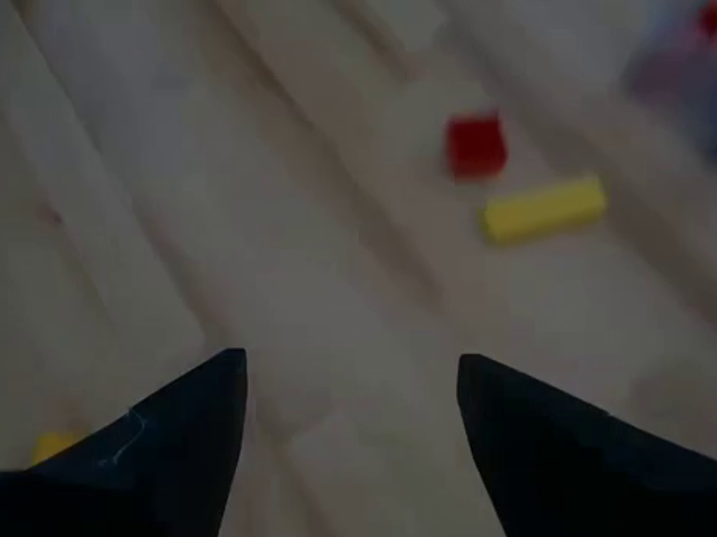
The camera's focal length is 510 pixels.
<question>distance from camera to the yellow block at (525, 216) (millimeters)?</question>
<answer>The depth is 309 mm.</answer>
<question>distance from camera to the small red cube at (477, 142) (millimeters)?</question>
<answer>The depth is 317 mm.</answer>
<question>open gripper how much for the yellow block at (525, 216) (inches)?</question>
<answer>About 1.1 in.</answer>
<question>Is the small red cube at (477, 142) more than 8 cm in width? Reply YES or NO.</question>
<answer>NO</answer>
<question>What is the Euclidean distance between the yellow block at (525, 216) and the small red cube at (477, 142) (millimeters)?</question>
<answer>They're about 55 mm apart.</answer>
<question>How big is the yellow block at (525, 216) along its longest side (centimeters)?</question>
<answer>It measures roughly 7.6 cm.</answer>
